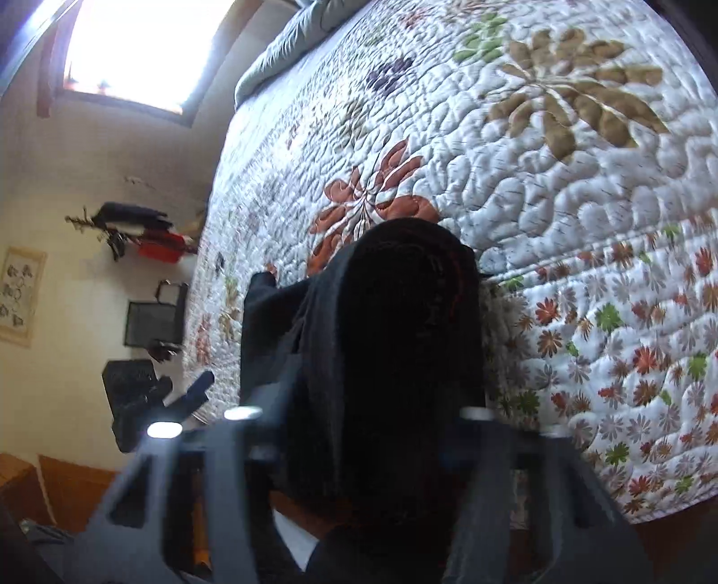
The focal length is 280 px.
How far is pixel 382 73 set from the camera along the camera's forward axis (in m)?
0.261

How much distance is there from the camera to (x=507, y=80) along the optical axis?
5.18 inches

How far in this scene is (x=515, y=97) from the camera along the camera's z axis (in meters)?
0.127

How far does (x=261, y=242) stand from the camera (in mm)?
441

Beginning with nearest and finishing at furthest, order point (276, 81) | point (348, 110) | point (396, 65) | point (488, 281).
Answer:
point (488, 281)
point (396, 65)
point (348, 110)
point (276, 81)

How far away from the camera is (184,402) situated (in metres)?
0.283

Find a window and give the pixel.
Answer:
(135, 49)

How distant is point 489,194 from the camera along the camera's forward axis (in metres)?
0.146

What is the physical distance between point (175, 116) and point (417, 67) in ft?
8.510

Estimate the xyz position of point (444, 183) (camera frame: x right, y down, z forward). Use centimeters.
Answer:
(5.7, -7.5, 17.1)

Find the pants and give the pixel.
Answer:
(386,359)

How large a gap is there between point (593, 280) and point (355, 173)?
22.7 centimetres

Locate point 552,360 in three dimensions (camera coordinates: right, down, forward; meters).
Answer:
(0.098, 0.034, 0.113)

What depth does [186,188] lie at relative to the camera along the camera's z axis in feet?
8.070

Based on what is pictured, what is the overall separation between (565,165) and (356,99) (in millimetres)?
288

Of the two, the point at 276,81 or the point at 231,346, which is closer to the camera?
the point at 231,346

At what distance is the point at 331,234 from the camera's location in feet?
0.884

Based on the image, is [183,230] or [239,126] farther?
[183,230]
